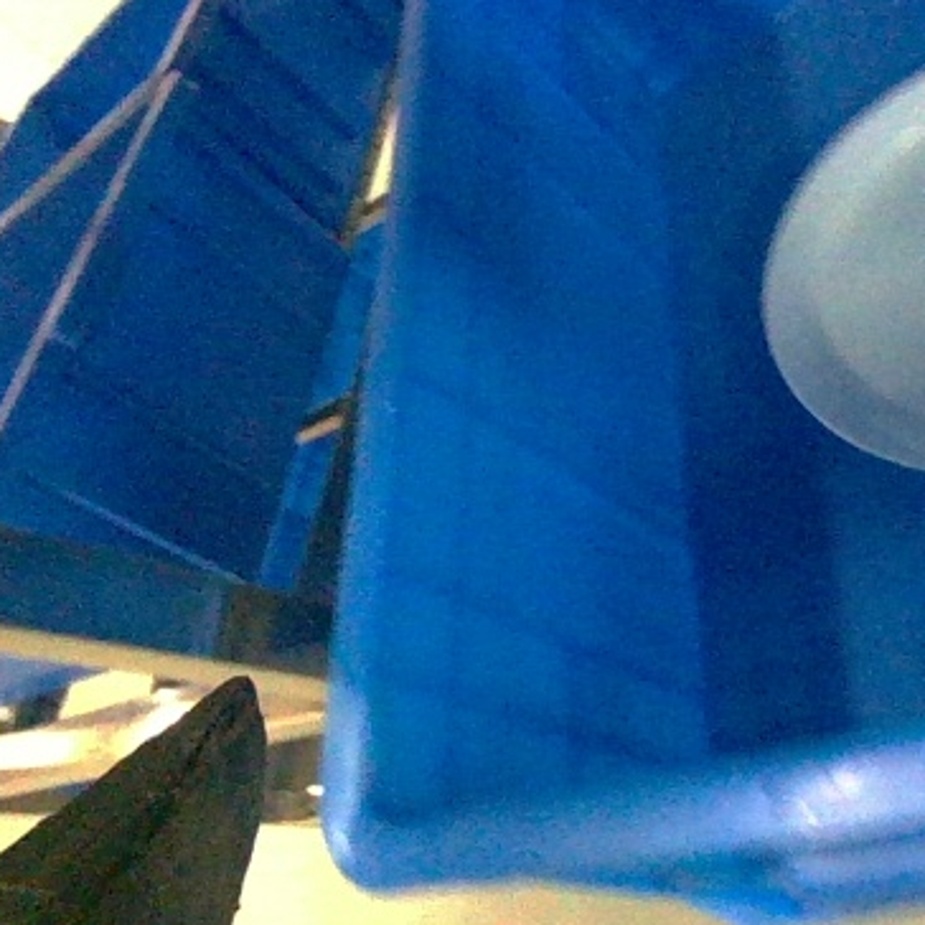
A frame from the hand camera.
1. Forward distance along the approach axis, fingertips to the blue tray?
Approximately 21.3 centimeters.
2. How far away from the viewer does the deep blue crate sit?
Approximately 35.6 centimeters.
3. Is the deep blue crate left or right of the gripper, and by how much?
1.0 centimeters to the left.
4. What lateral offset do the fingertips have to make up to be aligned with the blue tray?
3.4 centimeters to the left.
